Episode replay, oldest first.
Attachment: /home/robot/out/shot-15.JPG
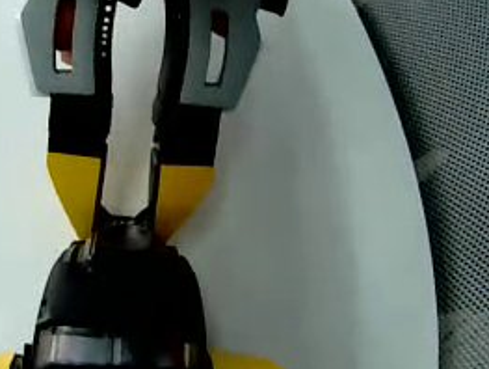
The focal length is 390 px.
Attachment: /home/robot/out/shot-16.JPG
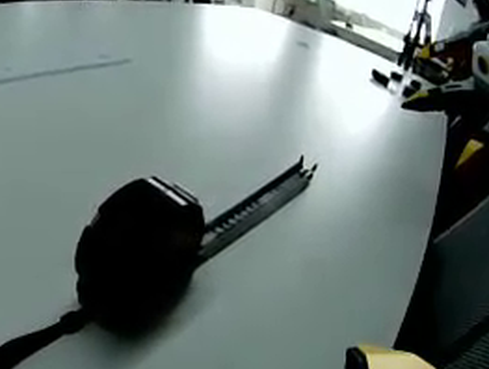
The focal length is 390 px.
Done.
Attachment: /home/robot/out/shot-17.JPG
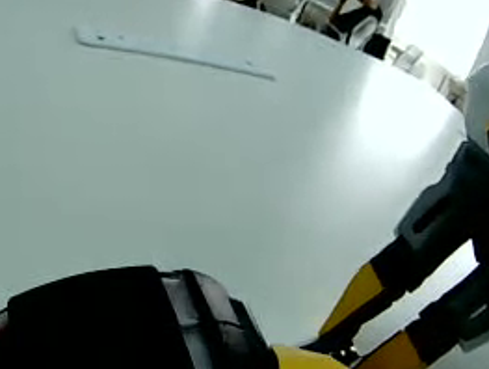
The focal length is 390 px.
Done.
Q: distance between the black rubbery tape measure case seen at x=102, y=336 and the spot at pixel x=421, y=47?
~5902 mm
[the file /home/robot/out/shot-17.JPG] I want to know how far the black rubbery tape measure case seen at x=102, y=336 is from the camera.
~72 mm
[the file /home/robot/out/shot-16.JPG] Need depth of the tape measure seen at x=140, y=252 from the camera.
~212 mm
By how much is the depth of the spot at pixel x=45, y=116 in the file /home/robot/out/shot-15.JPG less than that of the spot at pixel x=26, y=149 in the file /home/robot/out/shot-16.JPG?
176 mm
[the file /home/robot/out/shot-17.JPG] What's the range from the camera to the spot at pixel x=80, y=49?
~383 mm
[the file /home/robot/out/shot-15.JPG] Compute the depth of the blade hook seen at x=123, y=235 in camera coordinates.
~104 mm
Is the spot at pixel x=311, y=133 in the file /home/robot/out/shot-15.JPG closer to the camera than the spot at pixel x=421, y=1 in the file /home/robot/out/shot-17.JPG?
yes
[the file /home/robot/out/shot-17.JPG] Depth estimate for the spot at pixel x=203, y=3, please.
~891 mm
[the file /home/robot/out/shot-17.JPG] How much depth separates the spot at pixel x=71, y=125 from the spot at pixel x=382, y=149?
~270 mm
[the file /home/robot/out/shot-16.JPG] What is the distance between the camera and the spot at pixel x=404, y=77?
~1442 mm
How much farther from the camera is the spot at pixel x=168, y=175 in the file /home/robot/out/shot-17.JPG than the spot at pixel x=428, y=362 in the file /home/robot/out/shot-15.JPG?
71 mm
